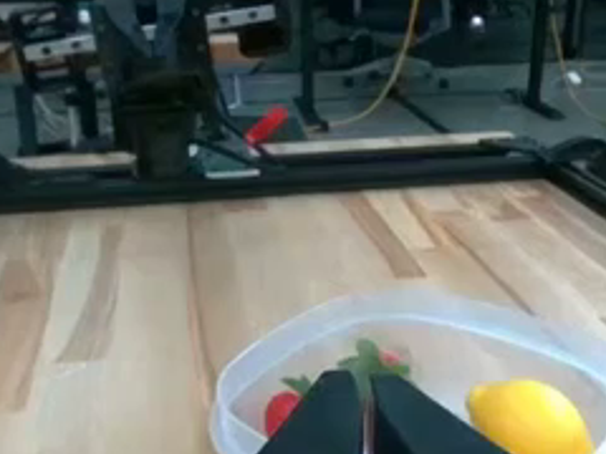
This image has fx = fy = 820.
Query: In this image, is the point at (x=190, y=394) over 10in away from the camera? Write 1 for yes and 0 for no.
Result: 1
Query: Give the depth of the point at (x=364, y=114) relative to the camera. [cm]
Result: 387.7
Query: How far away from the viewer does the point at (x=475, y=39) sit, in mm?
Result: 4580
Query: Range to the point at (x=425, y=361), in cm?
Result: 45.6
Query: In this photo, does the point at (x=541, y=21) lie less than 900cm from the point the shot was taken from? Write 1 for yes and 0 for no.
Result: 1
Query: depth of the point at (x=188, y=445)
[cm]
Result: 40.2
